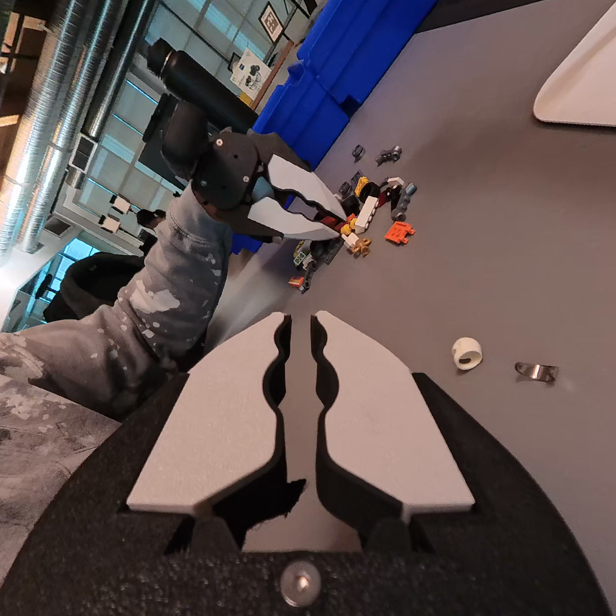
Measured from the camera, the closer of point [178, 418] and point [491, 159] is point [178, 418].
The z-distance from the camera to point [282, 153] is 35 cm.
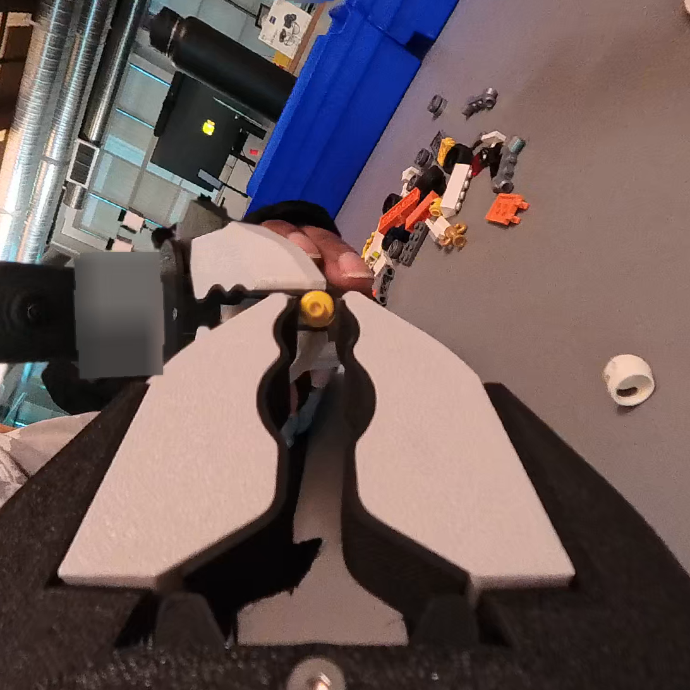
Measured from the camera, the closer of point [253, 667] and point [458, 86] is point [253, 667].
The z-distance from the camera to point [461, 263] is 30 cm.
